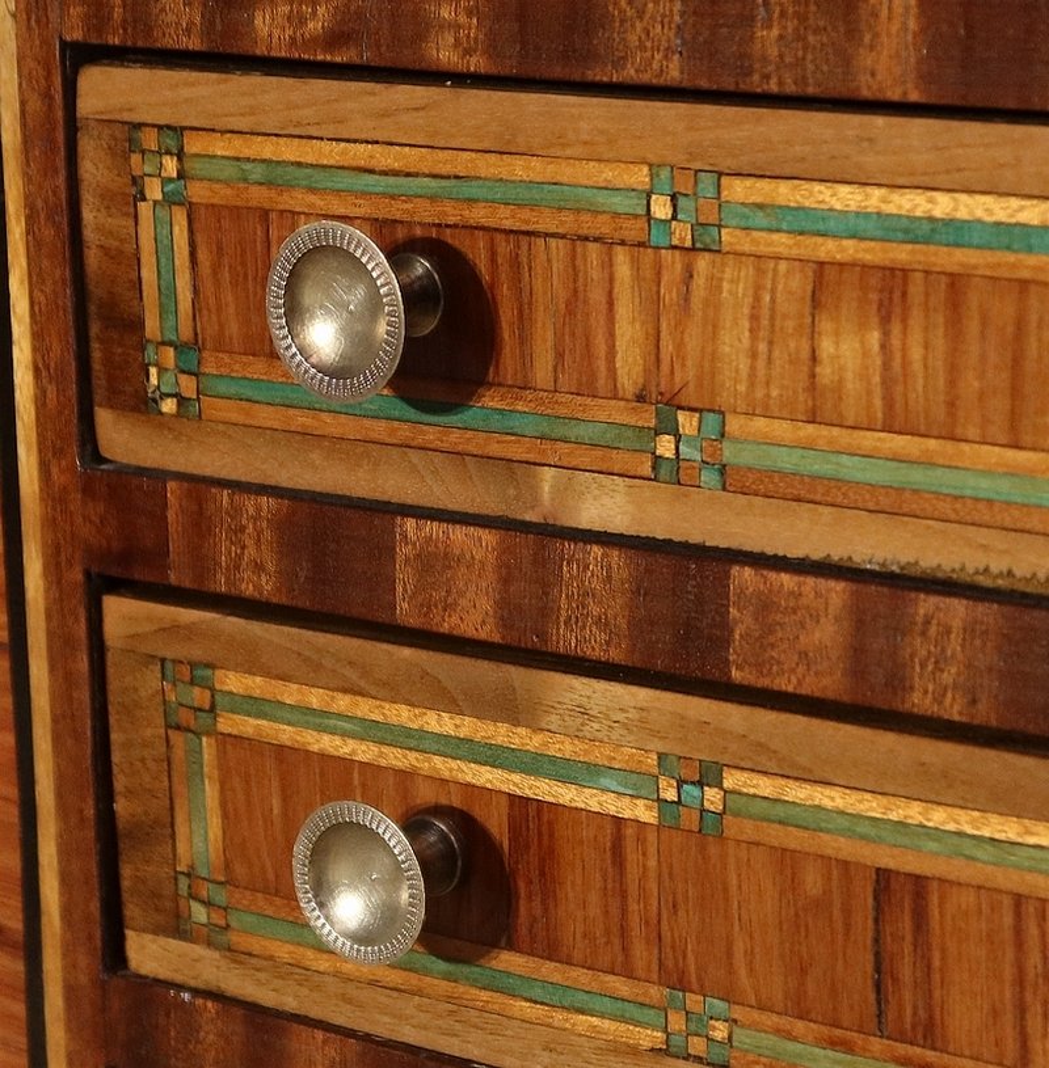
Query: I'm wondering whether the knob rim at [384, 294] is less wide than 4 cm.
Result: Yes.
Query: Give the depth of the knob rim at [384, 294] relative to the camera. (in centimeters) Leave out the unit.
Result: 32.1
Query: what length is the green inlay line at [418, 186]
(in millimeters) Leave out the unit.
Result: 53
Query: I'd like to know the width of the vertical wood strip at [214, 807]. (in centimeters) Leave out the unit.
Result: 0.2
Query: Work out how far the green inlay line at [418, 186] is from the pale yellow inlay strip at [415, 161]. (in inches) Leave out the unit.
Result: 0.1
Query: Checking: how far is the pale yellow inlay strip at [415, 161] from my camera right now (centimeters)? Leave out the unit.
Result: 33.0
